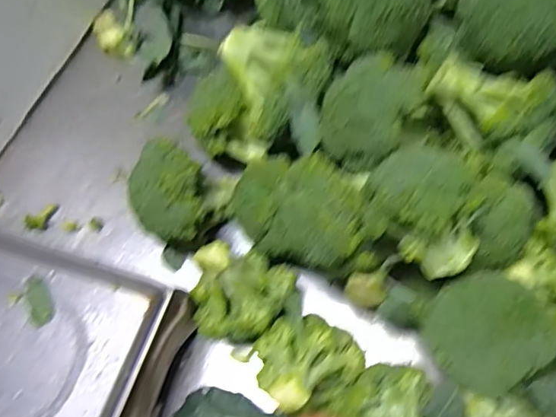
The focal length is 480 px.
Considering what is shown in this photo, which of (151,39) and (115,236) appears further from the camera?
(151,39)

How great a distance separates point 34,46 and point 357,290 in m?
0.55

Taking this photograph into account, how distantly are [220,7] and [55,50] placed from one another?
241mm

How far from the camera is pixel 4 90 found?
2.437 ft

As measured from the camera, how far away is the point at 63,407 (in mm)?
513

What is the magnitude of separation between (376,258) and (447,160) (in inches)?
5.18

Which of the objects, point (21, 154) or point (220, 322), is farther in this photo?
point (21, 154)

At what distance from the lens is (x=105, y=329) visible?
0.54 meters

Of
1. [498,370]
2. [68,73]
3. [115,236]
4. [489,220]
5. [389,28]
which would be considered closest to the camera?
[498,370]

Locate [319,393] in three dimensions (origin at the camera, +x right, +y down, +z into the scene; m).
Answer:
(0.046, 0.201, 0.500)

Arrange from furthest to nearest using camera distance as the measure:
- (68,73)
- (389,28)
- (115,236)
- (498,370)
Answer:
1. (68,73)
2. (115,236)
3. (389,28)
4. (498,370)

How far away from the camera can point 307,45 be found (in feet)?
1.87

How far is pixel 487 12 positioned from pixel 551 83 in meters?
0.10

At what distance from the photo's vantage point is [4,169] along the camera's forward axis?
759 mm

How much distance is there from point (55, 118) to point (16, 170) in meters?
0.09

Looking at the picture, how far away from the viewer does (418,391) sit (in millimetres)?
477

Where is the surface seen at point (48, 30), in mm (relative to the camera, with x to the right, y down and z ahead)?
(-297, -232, 764)

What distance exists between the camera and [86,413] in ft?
1.65

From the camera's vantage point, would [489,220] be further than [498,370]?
Yes

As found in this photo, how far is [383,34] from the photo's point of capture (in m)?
0.51

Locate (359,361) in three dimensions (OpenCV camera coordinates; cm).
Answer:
(9.2, 17.1, 51.3)

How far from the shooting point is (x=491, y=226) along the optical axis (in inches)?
17.87

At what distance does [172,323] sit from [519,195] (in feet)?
1.32
